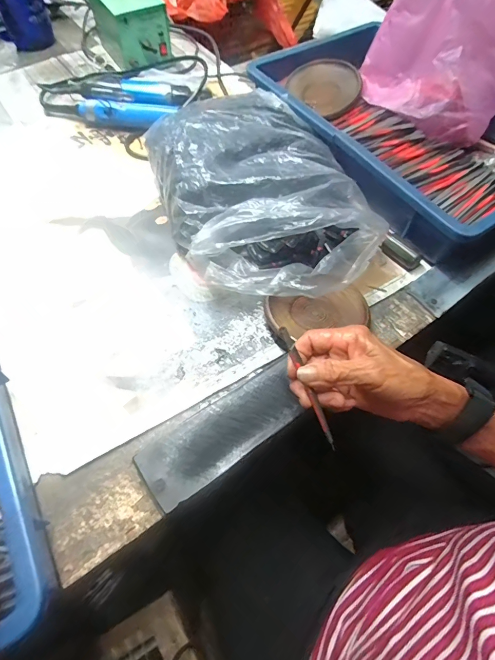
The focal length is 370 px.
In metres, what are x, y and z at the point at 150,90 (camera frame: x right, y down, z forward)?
(-0.159, -0.390, 0.602)

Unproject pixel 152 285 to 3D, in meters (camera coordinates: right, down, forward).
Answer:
(-0.116, -0.055, 0.458)

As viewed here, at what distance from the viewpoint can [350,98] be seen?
0.56 metres

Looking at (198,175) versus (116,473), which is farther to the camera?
(198,175)

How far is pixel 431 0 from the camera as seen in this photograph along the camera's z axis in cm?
44.9

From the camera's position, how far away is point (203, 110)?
19.53 inches

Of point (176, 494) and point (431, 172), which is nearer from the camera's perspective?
point (176, 494)

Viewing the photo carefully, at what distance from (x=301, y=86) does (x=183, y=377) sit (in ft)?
1.59

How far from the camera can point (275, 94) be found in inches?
20.76

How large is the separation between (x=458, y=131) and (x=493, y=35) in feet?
0.35

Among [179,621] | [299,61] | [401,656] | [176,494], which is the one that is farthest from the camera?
[299,61]

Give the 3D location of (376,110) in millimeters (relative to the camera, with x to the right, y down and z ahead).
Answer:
(186, -319, 542)

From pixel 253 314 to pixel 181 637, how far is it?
0.37 metres

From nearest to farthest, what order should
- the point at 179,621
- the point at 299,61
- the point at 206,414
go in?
the point at 206,414 → the point at 179,621 → the point at 299,61

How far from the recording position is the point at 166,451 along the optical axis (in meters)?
0.34

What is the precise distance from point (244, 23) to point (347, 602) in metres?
1.22

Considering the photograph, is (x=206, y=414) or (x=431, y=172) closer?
(x=206, y=414)

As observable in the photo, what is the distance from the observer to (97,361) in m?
0.40

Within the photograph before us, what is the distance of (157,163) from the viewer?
19.52 inches

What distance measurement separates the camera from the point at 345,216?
379 mm

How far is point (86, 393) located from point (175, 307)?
135mm

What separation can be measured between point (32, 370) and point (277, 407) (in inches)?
10.15

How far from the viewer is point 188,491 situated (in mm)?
328
